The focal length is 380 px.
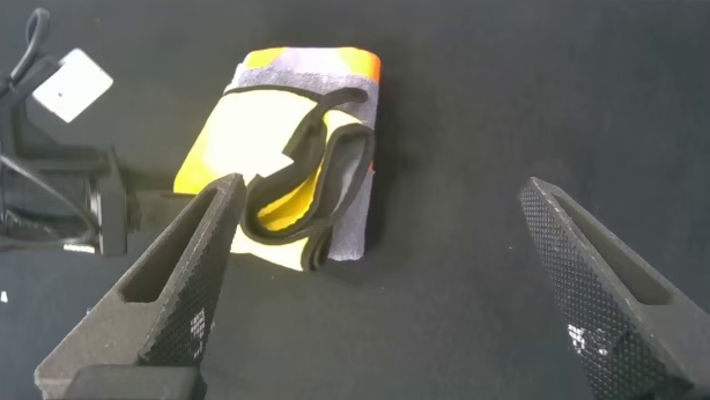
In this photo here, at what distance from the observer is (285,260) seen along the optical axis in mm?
312

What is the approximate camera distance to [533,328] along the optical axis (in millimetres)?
321

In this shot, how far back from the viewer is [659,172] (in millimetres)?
305

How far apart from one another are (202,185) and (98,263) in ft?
0.910

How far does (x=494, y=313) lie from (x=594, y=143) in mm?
171

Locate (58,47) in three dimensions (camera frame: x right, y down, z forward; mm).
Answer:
(-420, -215, 530)

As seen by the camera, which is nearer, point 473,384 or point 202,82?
point 473,384

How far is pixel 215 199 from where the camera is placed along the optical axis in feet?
0.379

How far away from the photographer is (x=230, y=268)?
0.415 meters

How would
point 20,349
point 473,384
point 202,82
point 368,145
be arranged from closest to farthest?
point 368,145
point 473,384
point 202,82
point 20,349

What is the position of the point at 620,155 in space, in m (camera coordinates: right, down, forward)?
(0.224, -0.038, 0.314)

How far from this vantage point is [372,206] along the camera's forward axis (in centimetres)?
37.5

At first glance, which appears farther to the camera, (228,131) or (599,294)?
(228,131)

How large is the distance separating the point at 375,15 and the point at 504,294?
11.91 inches

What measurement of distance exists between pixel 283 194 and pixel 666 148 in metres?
0.312

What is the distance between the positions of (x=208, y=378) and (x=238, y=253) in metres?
0.140

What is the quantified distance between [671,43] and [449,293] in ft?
0.922

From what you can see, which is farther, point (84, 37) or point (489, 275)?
point (84, 37)

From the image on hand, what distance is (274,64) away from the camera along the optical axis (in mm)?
368

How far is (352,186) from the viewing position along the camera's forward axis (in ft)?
0.973

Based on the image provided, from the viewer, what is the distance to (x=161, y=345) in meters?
0.075

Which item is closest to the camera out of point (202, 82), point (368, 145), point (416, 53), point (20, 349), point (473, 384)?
point (368, 145)

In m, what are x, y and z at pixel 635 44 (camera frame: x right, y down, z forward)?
(0.239, -0.133, 0.318)
